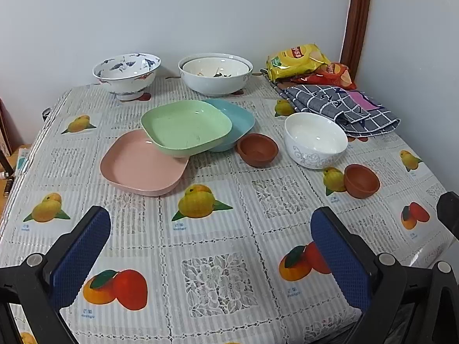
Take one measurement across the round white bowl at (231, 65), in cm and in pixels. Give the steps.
Physical size ≈ 16.6 cm
Opposite edges: (180, 74), (250, 74)
Size in the image = 250 − 180 = 70 px
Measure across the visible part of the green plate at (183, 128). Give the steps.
Physical size ≈ 13.8 cm
Opposite edges: (150, 138), (226, 116)
Size in the image = √((226 − 150)² + (138 − 116)²) = 79 px
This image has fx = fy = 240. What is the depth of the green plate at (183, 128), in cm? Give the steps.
Distance = focal length × physical size ÷ size in the image = 240 × 13.8 ÷ 79 = 41.9 cm
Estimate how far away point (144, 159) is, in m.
0.402
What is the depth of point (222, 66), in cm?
67.6
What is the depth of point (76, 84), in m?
0.653
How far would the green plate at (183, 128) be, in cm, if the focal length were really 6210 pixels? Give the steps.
Distance = focal length × physical size ÷ size in the image = 6210 × 13.8 ÷ 79 = 1084.8 cm
